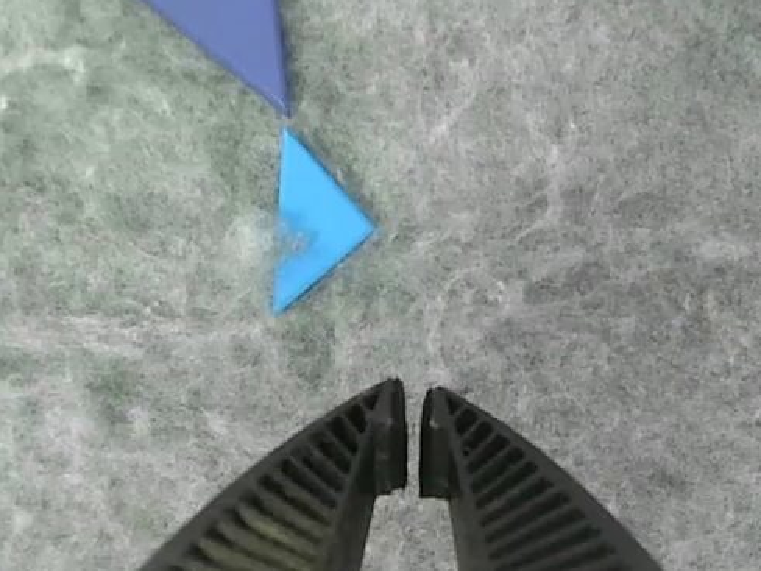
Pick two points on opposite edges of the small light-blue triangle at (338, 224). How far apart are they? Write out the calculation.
Real size ≈ 2.4 cm
Opposite edges: (279, 221), (373, 226)
Apparent size = √((373 − 279)² + (226 − 221)²) = 94 px
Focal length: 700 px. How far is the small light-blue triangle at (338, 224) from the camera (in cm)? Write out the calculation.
Depth = focal length × real size ÷ apparent size = 700 × 2.4 ÷ 94 = 17.9 cm
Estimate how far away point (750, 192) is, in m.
0.20
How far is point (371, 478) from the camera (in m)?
0.12
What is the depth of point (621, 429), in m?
0.20
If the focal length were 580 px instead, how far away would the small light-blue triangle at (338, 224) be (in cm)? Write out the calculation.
Depth = focal length × real size ÷ apparent size = 580 × 2.4 ÷ 94 = 14.8 cm
